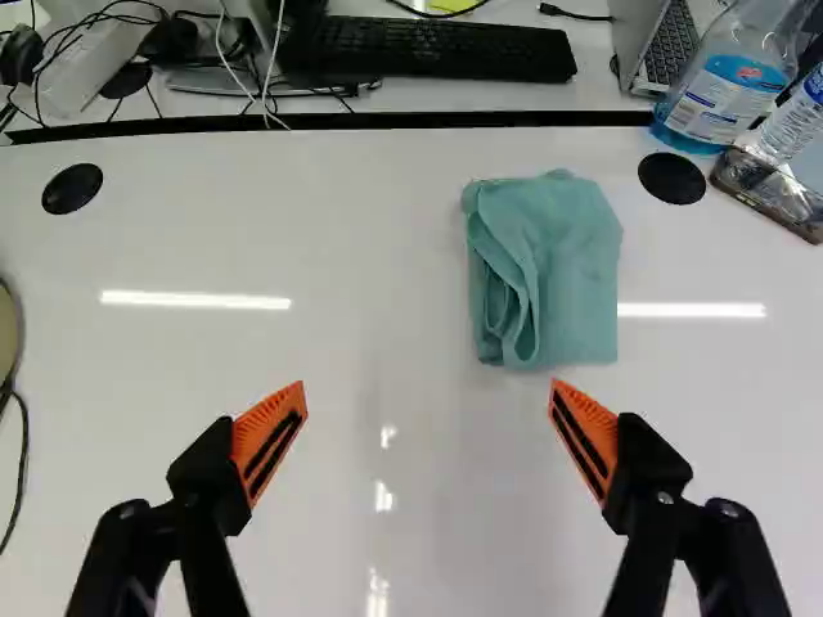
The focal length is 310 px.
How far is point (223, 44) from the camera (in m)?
0.43
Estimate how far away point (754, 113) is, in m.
0.36
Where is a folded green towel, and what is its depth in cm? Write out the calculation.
Position in the image: (547, 273)
Endpoints: (467, 275), (617, 264)
Apparent span = √((617 − 467)² + (275 − 264)²) = 150 px
Real span ≈ 16.7 cm
Depth = focal length × real span / apparent span = 310 × 16.7 / 150 = 34.5 cm
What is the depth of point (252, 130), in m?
0.45
